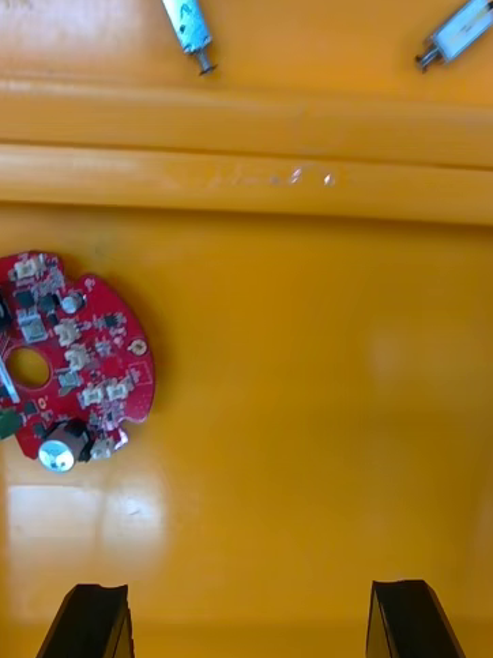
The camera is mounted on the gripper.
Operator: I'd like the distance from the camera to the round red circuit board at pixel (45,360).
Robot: About 0.219 metres from the camera.
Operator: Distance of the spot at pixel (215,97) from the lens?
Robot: It's 0.141 metres away.
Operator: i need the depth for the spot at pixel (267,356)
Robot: Around 0.233 metres.
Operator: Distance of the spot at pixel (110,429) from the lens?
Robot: The spot at pixel (110,429) sits about 0.230 metres away.
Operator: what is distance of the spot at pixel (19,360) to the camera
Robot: Around 0.224 metres.
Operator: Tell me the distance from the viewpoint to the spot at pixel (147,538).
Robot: The camera is 0.265 metres from the spot at pixel (147,538).
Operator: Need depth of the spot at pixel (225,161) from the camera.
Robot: Roughly 0.145 metres from the viewpoint.
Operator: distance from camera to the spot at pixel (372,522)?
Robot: Close to 0.266 metres.
